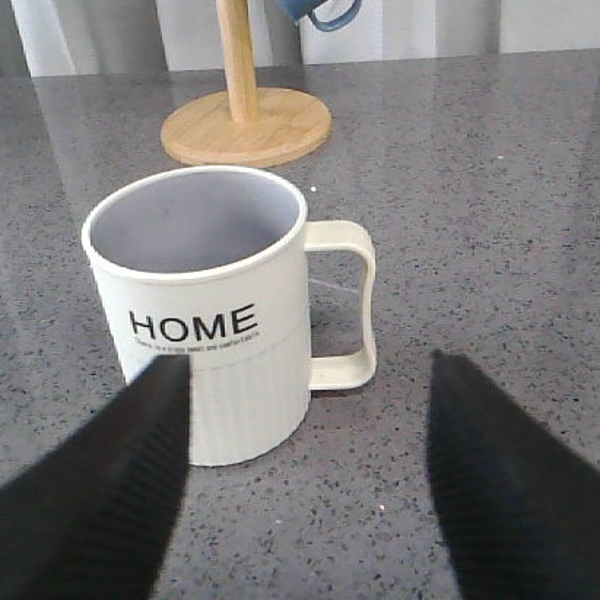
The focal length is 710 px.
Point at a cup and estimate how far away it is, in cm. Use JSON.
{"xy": [197, 250], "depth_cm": 31.5}
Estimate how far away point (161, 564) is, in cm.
6.1
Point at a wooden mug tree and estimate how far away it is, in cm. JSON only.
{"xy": [248, 124], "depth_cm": 54.0}
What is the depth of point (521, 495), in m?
0.077
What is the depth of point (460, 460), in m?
0.098
